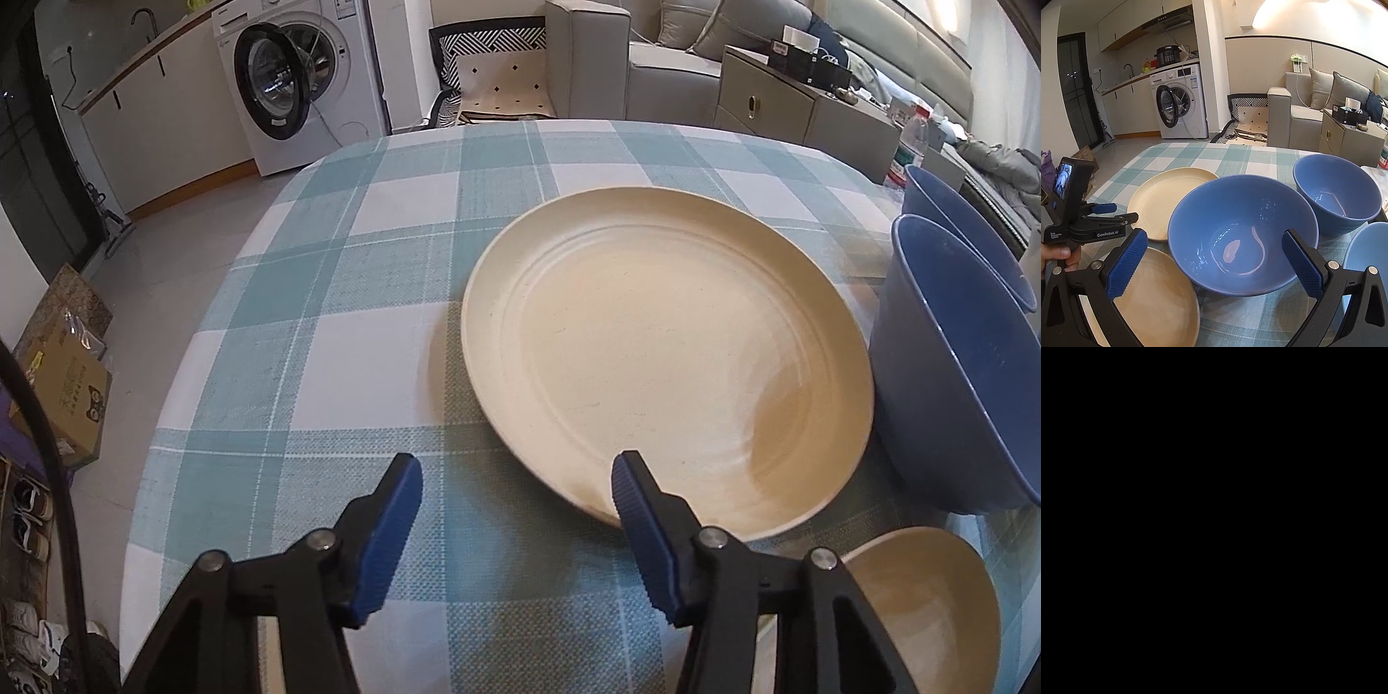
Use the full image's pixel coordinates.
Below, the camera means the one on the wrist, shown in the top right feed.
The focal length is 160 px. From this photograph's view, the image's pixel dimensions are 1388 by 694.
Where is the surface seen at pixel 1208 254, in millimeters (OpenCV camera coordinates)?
(-8, 108, 199)

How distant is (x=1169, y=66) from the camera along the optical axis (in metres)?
1.462

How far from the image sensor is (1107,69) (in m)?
1.911

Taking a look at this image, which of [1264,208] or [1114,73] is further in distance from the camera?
[1114,73]

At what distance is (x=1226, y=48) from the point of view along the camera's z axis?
1593 millimetres

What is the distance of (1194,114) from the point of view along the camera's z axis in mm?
1651

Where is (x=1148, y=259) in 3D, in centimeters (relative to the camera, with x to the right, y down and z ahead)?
(-9.7, 12.4, 20.2)

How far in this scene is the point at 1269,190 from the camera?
22.2cm

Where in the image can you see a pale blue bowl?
(1381, 267)

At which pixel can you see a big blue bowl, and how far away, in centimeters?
(1242, 232), 22.9 centimeters

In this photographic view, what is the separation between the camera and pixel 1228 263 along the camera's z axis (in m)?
0.195

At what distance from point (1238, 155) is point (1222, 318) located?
0.403m

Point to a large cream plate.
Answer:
(1167, 197)

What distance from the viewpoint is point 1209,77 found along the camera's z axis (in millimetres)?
1419

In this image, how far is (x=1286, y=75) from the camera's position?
145.9 centimetres

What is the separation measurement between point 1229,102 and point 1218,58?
0.596 meters

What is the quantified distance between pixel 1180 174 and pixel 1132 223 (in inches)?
6.54

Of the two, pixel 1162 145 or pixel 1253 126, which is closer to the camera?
pixel 1162 145

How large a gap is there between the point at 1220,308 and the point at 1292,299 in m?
0.096

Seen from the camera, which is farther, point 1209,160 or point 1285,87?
point 1285,87
